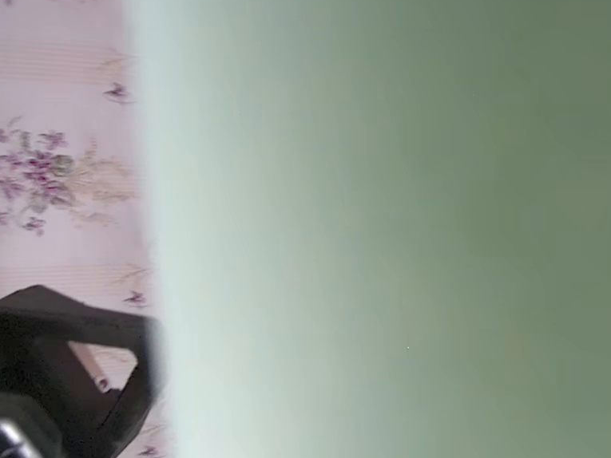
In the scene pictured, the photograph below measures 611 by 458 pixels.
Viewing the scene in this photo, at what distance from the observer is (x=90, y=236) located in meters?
0.698

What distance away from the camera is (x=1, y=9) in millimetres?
641

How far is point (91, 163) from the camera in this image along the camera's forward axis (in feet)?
2.243

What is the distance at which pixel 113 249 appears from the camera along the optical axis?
707 millimetres

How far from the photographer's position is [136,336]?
0.630 ft

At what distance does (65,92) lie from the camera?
0.666m

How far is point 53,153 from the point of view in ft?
2.216

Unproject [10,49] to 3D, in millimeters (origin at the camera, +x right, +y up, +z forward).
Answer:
(-305, 173, 649)

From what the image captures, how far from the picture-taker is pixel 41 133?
0.669 meters

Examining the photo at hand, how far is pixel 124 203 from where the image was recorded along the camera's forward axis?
0.699m
